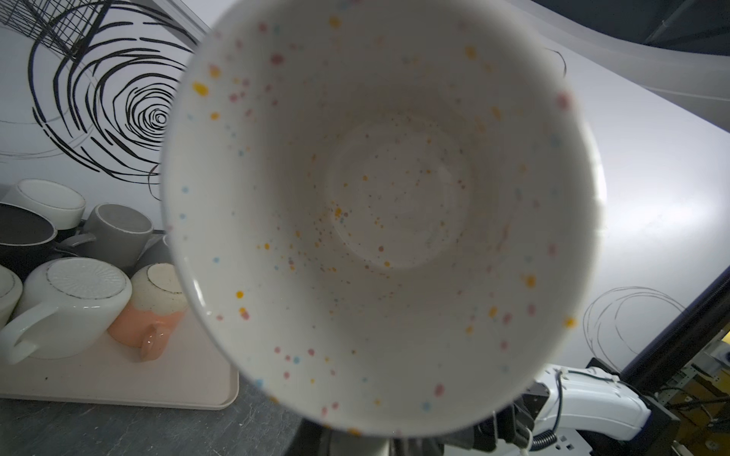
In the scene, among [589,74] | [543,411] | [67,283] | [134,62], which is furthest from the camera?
[589,74]

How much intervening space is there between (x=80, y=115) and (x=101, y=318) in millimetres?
337

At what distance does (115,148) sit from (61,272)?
0.291m

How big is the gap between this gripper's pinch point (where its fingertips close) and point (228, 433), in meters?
0.414

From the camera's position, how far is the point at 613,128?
57.5 centimetres

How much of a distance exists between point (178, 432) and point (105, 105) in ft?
1.674

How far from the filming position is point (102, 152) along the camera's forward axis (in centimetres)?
47.7

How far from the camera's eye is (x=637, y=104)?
0.565 metres

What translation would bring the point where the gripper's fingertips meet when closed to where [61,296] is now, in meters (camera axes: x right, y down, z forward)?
(-0.340, 0.017, 0.193)

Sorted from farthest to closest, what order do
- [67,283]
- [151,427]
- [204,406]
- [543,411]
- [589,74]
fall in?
[589,74] → [204,406] → [151,427] → [67,283] → [543,411]

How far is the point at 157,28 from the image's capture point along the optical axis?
0.434 meters

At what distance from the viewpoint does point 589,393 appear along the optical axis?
290mm

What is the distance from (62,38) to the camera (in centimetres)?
36.8

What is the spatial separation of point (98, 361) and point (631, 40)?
2757mm

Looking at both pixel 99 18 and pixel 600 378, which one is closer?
pixel 600 378

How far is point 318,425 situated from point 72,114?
627 mm

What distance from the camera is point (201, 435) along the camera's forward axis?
352 millimetres

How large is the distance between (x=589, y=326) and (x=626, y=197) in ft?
0.918

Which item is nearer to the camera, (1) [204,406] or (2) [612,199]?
(1) [204,406]

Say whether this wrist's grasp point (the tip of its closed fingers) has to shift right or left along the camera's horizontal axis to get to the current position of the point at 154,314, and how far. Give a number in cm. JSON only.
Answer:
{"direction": "left", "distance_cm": 30.4}

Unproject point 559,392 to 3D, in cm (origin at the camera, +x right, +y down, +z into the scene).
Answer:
(21.2, 16.1, 27.4)

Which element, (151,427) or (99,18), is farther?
(99,18)

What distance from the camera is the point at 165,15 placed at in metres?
0.431

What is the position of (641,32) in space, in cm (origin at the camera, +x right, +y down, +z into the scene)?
(175.7, -118.1, 161.2)

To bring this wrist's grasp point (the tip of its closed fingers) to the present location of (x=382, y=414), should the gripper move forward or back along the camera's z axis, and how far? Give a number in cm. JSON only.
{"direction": "back", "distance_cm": 3.4}

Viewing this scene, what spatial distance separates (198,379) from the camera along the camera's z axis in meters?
0.406

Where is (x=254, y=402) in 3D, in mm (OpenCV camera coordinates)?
(-187, 275, 440)
